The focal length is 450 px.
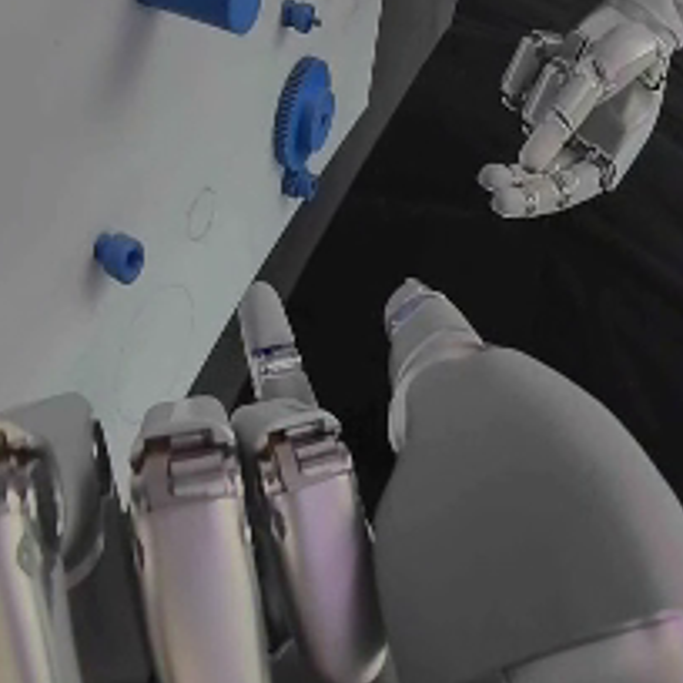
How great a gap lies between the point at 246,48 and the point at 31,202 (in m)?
0.12

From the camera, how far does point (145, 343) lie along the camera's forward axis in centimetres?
20.0

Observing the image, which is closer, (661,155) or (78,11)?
(78,11)

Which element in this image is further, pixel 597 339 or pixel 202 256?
pixel 597 339

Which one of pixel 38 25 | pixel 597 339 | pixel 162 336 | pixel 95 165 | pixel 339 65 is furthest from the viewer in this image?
pixel 597 339

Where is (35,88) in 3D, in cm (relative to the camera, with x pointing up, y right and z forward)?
(5.3, -8.2, 9.9)

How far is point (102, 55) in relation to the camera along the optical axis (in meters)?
0.12

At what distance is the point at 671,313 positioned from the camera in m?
0.90

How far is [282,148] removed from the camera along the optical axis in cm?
26.9

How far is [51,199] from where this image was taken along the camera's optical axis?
0.12 metres

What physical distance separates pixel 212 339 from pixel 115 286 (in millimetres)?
115

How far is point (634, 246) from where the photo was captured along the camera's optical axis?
3.219 feet

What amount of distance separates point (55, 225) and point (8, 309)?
0.081ft

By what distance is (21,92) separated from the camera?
0.10 meters

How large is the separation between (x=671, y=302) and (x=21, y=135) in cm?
120.1

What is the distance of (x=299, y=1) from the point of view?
0.749 ft

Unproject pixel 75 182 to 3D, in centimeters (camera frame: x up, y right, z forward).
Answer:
(3.9, -8.4, 12.6)

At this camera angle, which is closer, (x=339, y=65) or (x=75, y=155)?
(x=75, y=155)

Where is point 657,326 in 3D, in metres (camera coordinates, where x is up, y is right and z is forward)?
(0.033, 0.718, 0.866)

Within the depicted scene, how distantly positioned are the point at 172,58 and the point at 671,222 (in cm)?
138.6

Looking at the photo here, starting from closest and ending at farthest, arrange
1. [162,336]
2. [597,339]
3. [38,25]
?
[38,25]
[162,336]
[597,339]

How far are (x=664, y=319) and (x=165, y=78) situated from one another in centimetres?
109.5

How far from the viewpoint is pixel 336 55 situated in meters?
0.31
